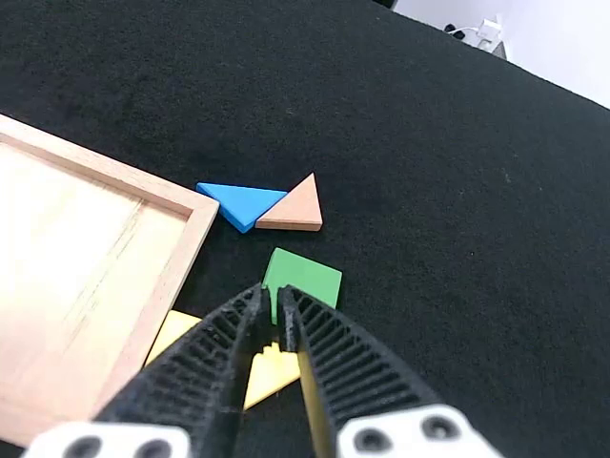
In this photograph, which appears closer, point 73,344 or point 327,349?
point 327,349

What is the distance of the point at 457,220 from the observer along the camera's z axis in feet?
0.833

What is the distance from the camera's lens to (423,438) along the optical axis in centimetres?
7.7

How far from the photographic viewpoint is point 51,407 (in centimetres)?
15.2

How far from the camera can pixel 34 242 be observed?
179 millimetres

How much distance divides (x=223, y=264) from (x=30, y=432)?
93 mm

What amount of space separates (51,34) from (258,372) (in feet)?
0.698

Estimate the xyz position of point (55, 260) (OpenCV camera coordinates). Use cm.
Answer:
(-10.0, 1.5, 17.8)

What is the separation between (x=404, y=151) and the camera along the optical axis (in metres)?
0.271

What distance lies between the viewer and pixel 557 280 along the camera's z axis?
0.253 metres

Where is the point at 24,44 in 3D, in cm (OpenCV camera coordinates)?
(-14.7, -9.5, 23.1)

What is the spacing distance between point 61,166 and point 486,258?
0.224 m

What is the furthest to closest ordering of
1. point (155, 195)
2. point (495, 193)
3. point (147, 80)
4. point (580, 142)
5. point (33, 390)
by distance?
point (580, 142), point (495, 193), point (147, 80), point (155, 195), point (33, 390)

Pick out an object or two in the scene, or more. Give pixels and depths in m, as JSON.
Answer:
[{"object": "tan triangle", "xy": [295, 212], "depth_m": 0.215}, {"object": "yellow triangle", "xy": [268, 372], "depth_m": 0.178}, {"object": "blue triangle", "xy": [237, 201], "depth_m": 0.209}, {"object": "green square", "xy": [306, 276], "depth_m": 0.196}]

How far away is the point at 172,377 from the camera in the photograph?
9.5cm

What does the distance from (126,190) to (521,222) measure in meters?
0.228

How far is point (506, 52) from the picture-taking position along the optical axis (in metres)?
0.740

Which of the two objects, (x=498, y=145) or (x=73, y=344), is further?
(x=498, y=145)
